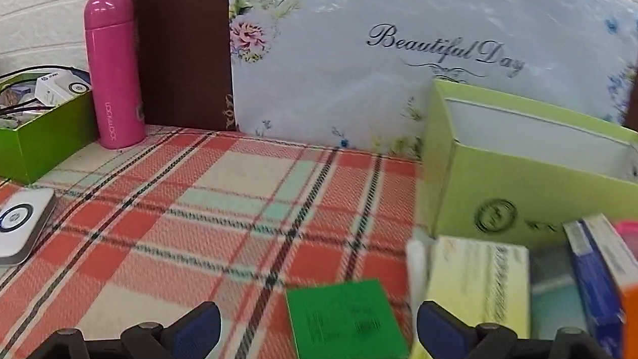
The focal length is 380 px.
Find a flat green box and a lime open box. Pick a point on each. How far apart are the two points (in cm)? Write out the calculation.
Flat green box: pixel (346, 335), depth ≈ 19.6 cm
Lime open box: pixel (550, 186), depth ≈ 23.9 cm
Difference across the image ≈ 18.0 cm
Depth difference = 23.9 − 19.6 = 4.3 cm
Total distance = √(difference across the image² + depth difference²) = √(18.0² + 4.3²) = 18.5 cm
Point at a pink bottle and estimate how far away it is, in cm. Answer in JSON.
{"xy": [114, 70], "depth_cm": 36.6}
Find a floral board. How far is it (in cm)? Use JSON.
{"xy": [424, 40], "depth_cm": 34.7}
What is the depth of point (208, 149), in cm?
39.9
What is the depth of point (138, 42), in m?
0.410
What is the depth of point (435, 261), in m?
0.235
